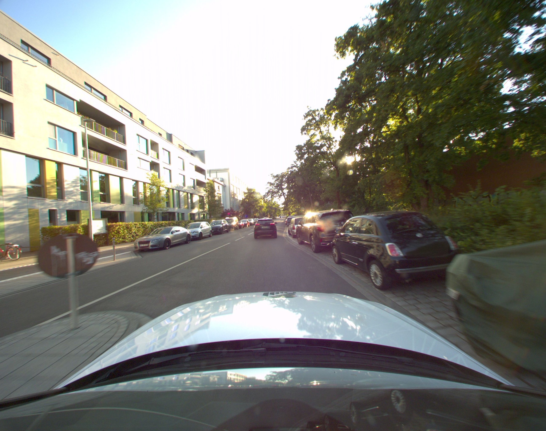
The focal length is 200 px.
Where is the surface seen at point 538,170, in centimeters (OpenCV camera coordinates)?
(2292, -378, 1791)

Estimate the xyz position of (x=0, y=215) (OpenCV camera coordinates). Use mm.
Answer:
(-17227, 68, 12742)

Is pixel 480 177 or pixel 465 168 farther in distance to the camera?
pixel 465 168

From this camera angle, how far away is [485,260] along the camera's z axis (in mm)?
2024

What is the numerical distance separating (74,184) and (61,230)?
5708mm

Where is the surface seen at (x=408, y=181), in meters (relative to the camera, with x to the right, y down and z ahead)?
(6.49, -1.61, 10.10)

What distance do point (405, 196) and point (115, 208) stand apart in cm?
2574

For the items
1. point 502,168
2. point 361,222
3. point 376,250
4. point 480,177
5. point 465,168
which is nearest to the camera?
point 376,250

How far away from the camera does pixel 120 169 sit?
2214 centimetres

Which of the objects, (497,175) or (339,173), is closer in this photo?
(339,173)

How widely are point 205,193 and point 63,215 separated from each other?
29.3 m

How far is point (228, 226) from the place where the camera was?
2617 centimetres

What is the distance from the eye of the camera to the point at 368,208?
14.5m

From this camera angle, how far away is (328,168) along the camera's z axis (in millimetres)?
16432

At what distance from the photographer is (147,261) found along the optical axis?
854 centimetres

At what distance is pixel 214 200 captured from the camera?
40.7m

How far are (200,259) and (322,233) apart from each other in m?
4.84

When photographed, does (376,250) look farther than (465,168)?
No

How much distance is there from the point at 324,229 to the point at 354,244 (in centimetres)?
276

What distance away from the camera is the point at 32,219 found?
14.3m

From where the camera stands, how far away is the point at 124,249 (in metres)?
12.8

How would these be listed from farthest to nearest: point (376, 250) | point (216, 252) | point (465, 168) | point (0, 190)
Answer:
1. point (465, 168)
2. point (0, 190)
3. point (216, 252)
4. point (376, 250)

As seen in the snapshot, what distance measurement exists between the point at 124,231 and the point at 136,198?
373 inches
